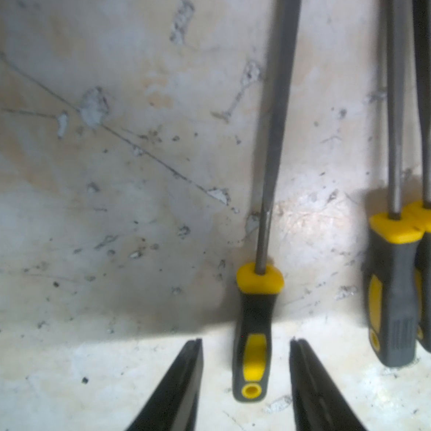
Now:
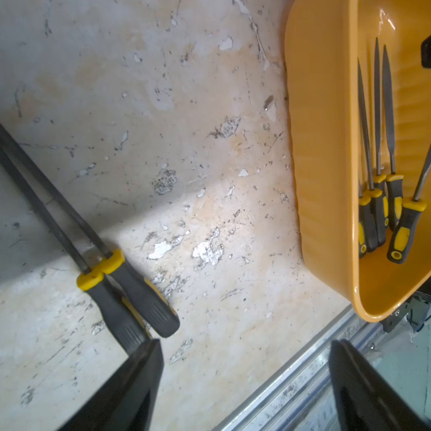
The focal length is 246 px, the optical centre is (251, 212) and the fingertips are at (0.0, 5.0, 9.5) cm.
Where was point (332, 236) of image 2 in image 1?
out of view
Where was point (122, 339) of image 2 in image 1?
[392, 332]
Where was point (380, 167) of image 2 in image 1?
out of view
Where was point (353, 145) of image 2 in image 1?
out of view
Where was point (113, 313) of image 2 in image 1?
[401, 291]
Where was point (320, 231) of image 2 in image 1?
out of view
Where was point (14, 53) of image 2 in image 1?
out of view
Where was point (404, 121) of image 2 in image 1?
out of view
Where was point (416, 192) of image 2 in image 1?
out of view
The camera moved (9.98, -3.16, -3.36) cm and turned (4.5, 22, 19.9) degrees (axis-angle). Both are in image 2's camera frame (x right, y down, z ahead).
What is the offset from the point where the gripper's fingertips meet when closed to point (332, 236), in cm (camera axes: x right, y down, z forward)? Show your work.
Same point in image 1: out of view, so can't triangulate
Depth by eye ≈ 17.5 cm
Right of the camera = (x - centre x) * depth / focal length = (332 - 251) * 17.5 / 246 = 5.8 cm
Down from the camera = (y - centre y) * depth / focal length = (236 - 212) * 17.5 / 246 = 1.7 cm
Offset = (right, down, depth) - fingertips = (5.8, 1.7, 17.5) - (0.0, 5.0, 9.5) = (5.8, -3.3, 8.0) cm
Would closing now pinch that exact spot? no
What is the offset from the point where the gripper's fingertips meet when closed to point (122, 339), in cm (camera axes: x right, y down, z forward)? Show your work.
Same point in image 1: (392, 332)
Lens distortion: small
With the camera's turn undone = (392, 332) rotated by (-4.5, -22, -19.9) degrees = (319, 302)
Parallax in x = 319 - 122 = 197 px
Pixels from centre = 319 - 251 = 68 px
Depth = (focal length * move right - pixels from centre * move ahead) / parallax = (246 * 9.98 - 68 * (-3.36)) / 197 = (2455.08 - (-228.48)) / 197 = 2683.56 / 197 = 13.6 cm
Right of the camera ≈ -7.1 cm
Down from the camera ≈ 6.6 cm
Offset = (right, down, depth) - fingertips = (-7.1, 6.6, 13.6) - (0.0, 5.0, 9.5) = (-7.1, 1.6, 4.1) cm
Would closing now pinch that exact spot? no
